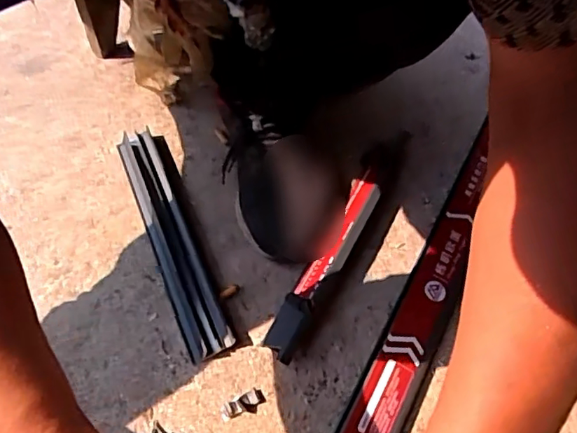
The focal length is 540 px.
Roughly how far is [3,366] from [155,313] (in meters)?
0.294

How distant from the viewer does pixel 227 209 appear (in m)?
0.642

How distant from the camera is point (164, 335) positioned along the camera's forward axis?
21.99 inches

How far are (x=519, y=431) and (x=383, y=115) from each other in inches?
18.82

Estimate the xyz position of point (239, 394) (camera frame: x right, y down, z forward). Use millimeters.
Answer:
(-47, 170, 517)

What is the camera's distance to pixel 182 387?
526mm

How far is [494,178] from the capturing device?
11.93 inches

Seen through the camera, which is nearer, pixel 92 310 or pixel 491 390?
pixel 491 390

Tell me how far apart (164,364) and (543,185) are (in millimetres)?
402

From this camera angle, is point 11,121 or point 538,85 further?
point 11,121

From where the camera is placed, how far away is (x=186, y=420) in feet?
1.663

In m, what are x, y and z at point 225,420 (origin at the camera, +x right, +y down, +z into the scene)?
(-0.058, 0.188, 0.504)

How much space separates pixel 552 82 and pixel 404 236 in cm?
33.9

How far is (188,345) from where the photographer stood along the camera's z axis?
545 mm

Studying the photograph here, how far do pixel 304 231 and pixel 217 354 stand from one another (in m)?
0.157

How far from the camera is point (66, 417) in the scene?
283mm

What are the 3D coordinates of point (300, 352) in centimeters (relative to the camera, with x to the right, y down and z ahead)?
(1.2, 13.4, 53.6)

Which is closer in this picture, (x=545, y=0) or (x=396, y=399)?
(x=545, y=0)

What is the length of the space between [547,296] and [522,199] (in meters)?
0.052

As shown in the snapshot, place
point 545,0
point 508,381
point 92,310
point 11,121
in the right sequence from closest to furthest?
1. point 545,0
2. point 508,381
3. point 92,310
4. point 11,121

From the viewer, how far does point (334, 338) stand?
21.34 inches

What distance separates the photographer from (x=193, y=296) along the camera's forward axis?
1.861 ft

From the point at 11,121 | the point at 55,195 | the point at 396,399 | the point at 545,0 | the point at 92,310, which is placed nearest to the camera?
the point at 545,0
